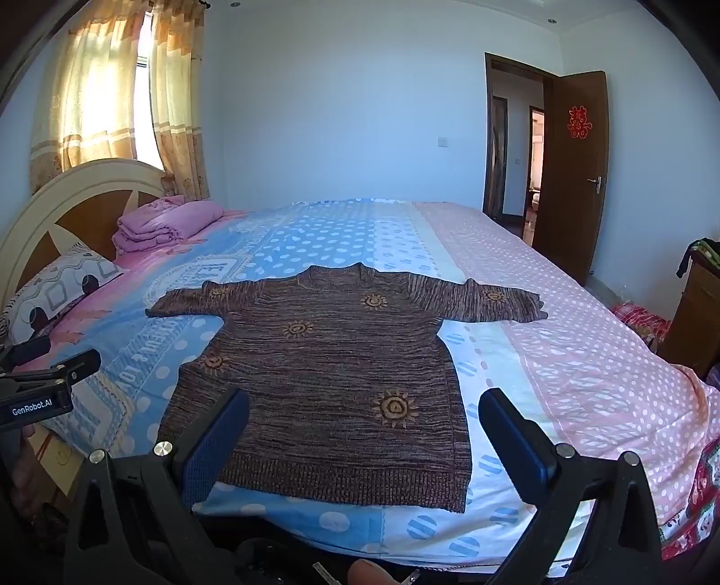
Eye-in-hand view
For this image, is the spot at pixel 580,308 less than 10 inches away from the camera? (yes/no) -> no
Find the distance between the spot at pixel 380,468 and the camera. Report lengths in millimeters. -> Roughly 260 millimeters.
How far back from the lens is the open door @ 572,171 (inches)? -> That's 70.4 inches.
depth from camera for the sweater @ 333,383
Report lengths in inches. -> Looks like 14.1 inches.
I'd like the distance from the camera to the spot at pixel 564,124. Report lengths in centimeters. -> 165.8 centimeters, roughly.
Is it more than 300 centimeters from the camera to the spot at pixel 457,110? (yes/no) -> no
